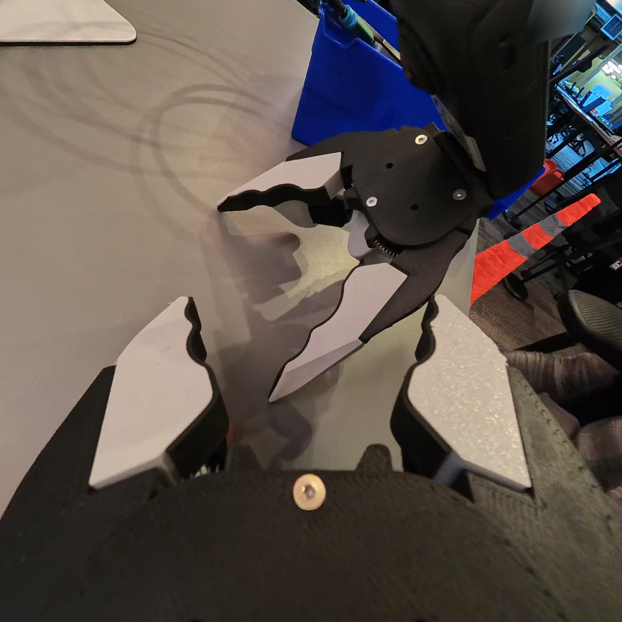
**camera to the spot at column 54, row 281 distance pls
Roughly is fine. Reply in plain English.**
The spot at column 54, row 281 sits 5 inches from the camera.

**The spot at column 346, row 270 is how far from the camera? Roughly is fine. Reply in plain English.**
The spot at column 346, row 270 sits 9 inches from the camera.

**Could you estimate how far the spot at column 111, row 187 is from the camera? Roughly is fine. Reply in plain English.**
The spot at column 111, row 187 sits 7 inches from the camera.

**How far into the scene is the spot at column 60, row 235, counting from the camera? Roughly is fine. Reply in plain English.**
The image puts the spot at column 60, row 235 at a depth of 6 inches.

**Between the spot at column 177, row 310 and the spot at column 142, row 245, which is at greater depth? Reply in plain English.**
Seen from the camera, of the spot at column 177, row 310 and the spot at column 142, row 245 the further one is the spot at column 142, row 245.

**What depth would a depth sensor at the camera report for the spot at column 5, row 233? Roughly is fine. Reply in plain English.**
The spot at column 5, row 233 is at a depth of 5 inches.

